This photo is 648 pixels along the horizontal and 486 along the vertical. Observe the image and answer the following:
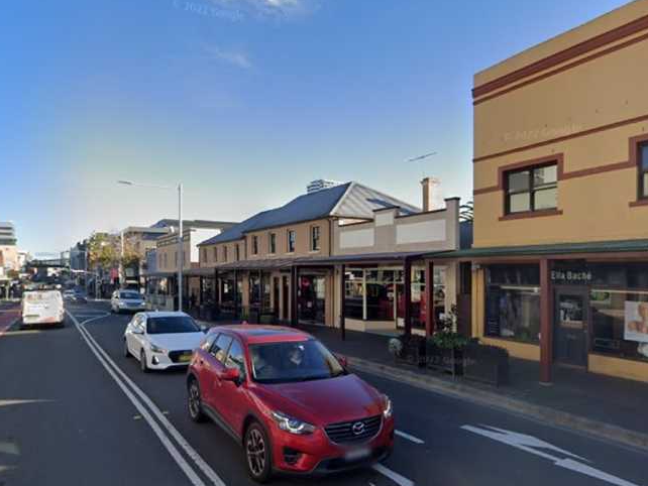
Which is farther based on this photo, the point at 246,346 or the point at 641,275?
the point at 641,275

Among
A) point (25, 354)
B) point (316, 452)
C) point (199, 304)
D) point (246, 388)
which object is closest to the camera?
point (316, 452)

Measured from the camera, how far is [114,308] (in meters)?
35.7

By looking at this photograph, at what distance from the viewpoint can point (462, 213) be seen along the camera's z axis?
2079 cm

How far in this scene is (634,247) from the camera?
852cm

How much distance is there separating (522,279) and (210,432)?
9.30 m

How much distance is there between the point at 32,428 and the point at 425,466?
5930 mm

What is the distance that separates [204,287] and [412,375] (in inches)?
1140

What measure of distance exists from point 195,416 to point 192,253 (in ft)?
110

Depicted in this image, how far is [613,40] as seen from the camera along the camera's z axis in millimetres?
10842

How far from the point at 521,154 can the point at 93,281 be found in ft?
250

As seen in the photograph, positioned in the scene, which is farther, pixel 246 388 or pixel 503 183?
pixel 503 183

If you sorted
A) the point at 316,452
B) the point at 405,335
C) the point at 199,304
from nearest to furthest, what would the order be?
the point at 316,452
the point at 405,335
the point at 199,304

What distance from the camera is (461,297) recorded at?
1447 cm

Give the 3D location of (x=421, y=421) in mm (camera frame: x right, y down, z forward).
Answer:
(1590, 2925, 7621)

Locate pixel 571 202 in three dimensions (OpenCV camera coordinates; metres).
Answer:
(6.01, -0.98, 11.49)

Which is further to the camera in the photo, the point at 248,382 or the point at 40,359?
the point at 40,359

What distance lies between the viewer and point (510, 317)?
1324 centimetres

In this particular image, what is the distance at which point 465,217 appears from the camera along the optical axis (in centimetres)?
2026

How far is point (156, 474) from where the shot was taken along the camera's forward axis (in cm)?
551

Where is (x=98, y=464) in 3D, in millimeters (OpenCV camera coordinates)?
(-2750, 2712, 5851)

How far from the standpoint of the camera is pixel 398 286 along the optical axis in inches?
737

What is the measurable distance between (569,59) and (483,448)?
9.79m
